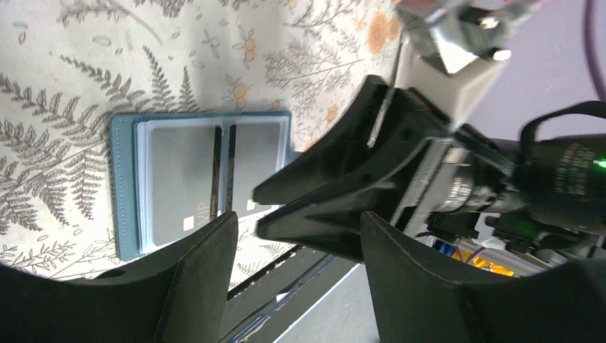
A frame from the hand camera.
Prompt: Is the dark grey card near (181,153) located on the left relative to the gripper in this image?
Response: yep

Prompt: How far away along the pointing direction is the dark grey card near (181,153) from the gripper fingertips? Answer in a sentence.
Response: Projected onto the approach axis, the distance from the fingertips to the dark grey card near (181,153) comes to 7.0 centimetres.

